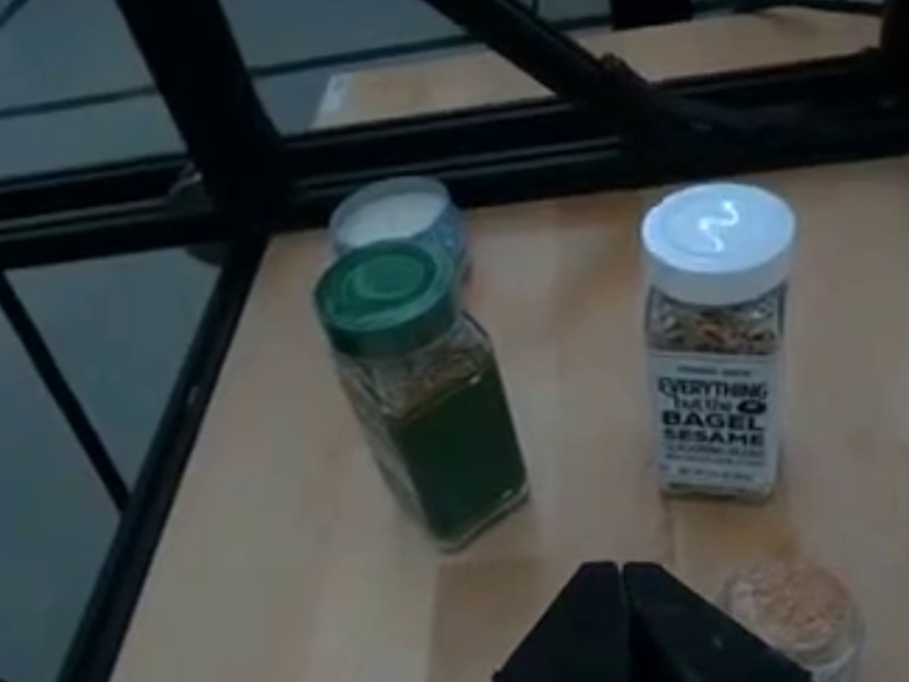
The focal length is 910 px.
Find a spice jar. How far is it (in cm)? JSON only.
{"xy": [717, 233], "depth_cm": 26.6}
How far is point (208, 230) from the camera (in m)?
0.499
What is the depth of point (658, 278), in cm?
26.9
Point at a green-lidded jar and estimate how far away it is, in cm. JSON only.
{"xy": [412, 353], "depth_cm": 27.4}
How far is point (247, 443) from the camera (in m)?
0.399
